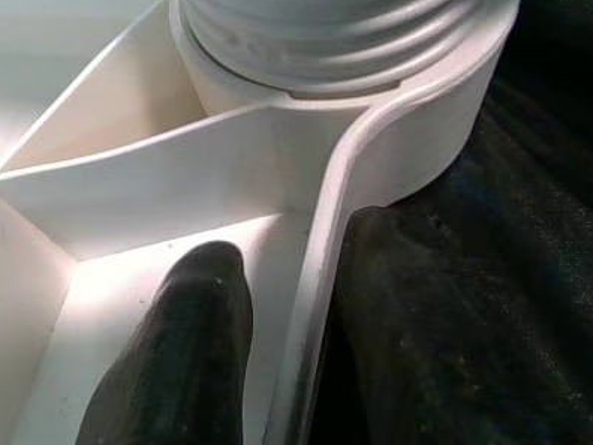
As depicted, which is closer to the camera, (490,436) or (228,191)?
(490,436)

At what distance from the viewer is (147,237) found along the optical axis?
0.441 feet

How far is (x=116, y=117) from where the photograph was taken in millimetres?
129

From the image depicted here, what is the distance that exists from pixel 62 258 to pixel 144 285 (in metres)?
0.021

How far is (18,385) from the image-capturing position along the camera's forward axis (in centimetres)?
12.3

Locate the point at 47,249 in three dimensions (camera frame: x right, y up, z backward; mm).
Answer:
(-56, -6, -132)

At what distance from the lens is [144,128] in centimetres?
13.1

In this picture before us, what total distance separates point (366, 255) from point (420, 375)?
0.023 metres

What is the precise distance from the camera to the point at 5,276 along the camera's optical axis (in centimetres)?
12.0

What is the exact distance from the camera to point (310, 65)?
3.44 inches

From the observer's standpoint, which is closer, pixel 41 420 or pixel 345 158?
pixel 345 158

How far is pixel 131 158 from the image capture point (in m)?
0.113

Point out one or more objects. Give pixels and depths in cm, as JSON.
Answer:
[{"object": "corner socket", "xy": [448, 107], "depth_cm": 9.6}]

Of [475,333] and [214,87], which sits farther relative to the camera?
[214,87]

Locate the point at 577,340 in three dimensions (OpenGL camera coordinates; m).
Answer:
(0.046, -0.019, -0.108)

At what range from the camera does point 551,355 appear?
10.7 centimetres

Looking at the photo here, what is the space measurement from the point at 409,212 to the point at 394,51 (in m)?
0.043

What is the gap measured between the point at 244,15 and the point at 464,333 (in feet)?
0.160
